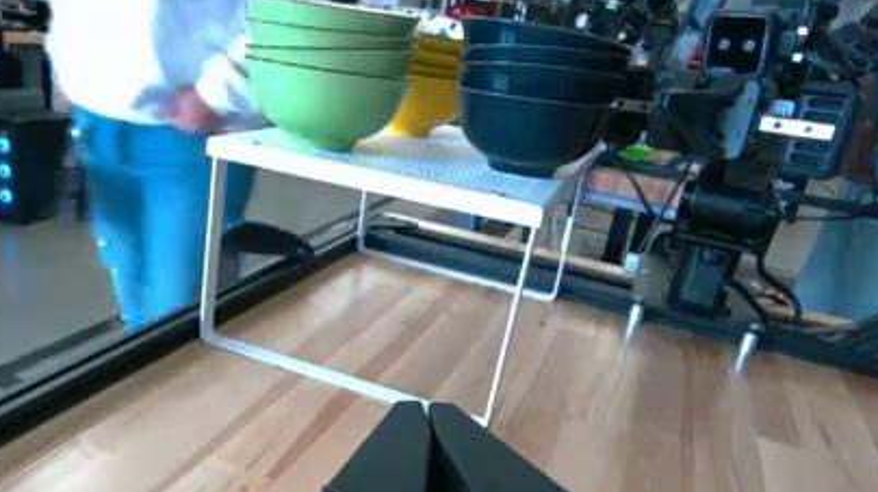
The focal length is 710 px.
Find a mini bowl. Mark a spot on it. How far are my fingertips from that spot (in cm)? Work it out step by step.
Where the fingertips would meet: at (436, 441), depth ≈ 11.0 cm
Mini bowl: at (556, 83), depth ≈ 45.8 cm
Forward = object depth - fingertip depth = 45.8 - 11.0 = 34.8 cm
Right of the fingertips ≈ 11.1 cm
Down from the fingertips ≈ -17.3 cm
Total distance = √(forward² + right² + down²) = √(34.8² + 11.1² + (-17.3)²) = 40.4 cm
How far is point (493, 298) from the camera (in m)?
0.72
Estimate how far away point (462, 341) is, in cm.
61.0
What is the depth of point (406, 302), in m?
0.68
